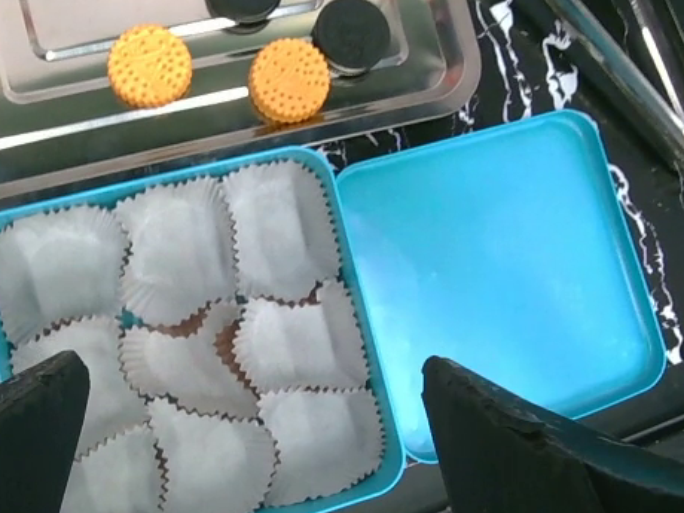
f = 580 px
1. Someone sees this photo reflected in a mirror. Which half, right or left, should they look at to find the orange cookie located at (149, 61)?
right
2. If a tracker's offset is estimated x minus true x (rightward positive), and it put the estimate on the black cookie located at (350, 31) when the truth was the orange cookie located at (149, 61), is the offset negative or positive?
positive
